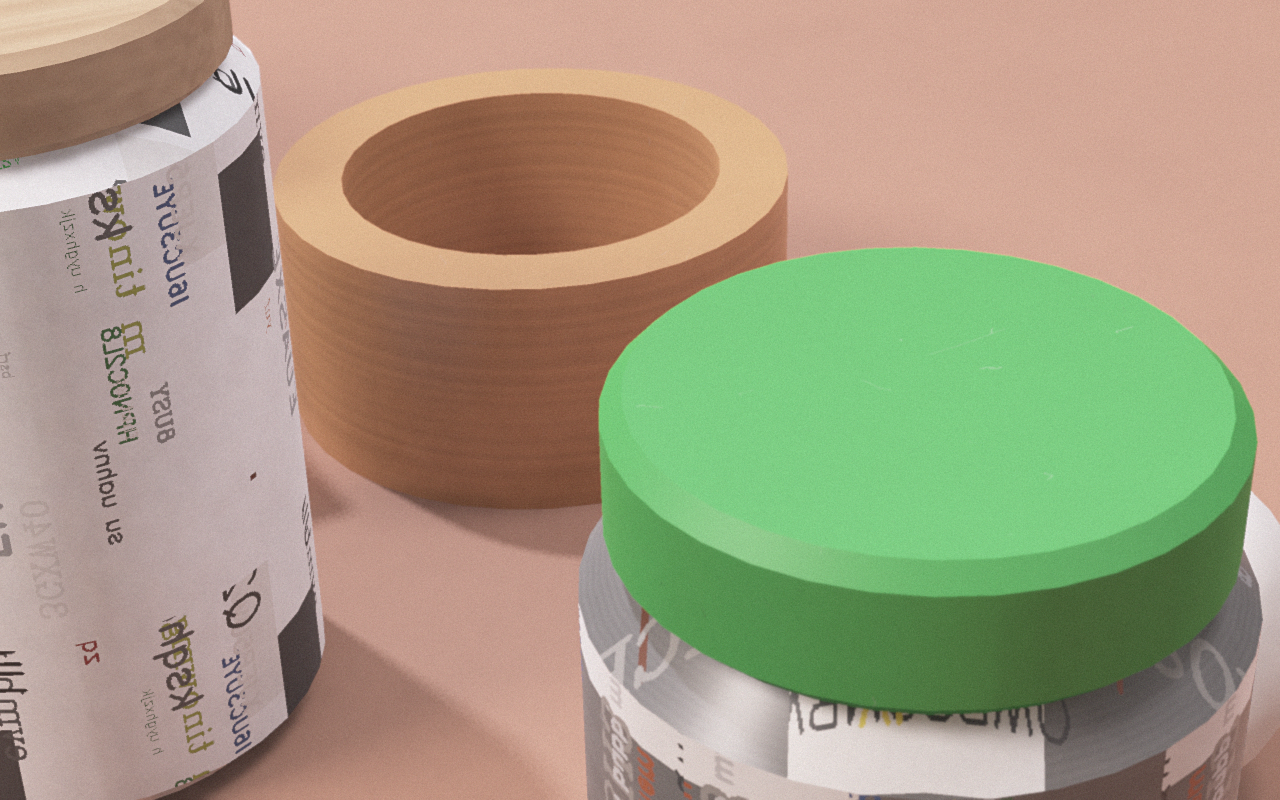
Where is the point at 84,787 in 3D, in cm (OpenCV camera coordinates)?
(-8.7, 6.1, 35.9)

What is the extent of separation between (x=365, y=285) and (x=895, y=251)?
0.222 m

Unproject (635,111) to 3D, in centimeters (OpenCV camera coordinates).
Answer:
(-0.1, -6.1, 49.0)

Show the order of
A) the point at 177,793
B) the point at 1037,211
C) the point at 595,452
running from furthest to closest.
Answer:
1. the point at 1037,211
2. the point at 595,452
3. the point at 177,793

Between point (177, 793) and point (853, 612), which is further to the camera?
point (177, 793)

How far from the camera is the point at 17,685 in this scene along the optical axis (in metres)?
0.348

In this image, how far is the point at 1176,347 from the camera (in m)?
0.202

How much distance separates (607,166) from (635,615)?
310 millimetres

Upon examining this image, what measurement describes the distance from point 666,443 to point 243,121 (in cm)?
16.2

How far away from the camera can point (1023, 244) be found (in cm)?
53.3

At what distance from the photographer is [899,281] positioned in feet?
0.702

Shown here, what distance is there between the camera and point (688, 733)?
18.9 cm

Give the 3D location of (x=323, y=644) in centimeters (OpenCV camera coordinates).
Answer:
(-5.4, 4.2, 39.6)

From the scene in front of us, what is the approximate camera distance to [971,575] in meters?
0.175

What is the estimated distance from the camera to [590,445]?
1.432ft

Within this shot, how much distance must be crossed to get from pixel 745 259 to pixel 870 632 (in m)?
0.265

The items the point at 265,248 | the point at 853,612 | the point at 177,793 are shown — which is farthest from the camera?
the point at 177,793

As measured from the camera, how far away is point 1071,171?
1.856ft

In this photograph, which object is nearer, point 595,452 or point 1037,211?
point 595,452

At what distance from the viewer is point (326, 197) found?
0.452m

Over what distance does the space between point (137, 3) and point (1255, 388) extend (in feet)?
0.843

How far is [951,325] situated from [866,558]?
37 millimetres

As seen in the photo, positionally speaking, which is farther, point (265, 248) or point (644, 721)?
point (265, 248)
